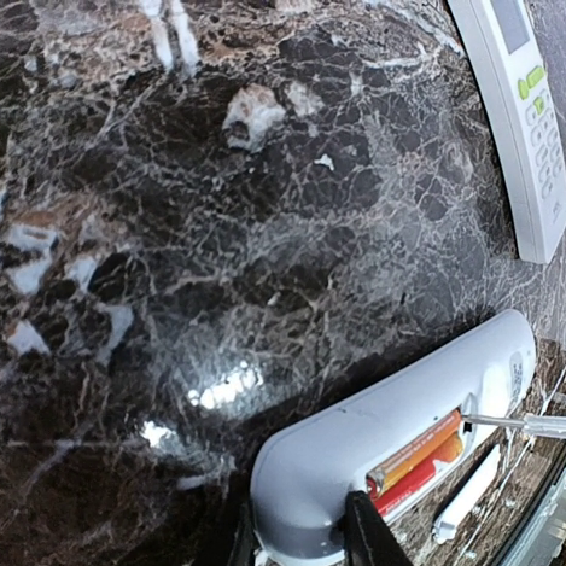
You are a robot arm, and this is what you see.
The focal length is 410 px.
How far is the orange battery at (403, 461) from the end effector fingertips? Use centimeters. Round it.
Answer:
3 cm
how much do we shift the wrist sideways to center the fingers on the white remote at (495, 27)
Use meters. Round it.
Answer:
0.07 m to the right
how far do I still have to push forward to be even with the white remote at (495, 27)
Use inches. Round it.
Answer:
3 in
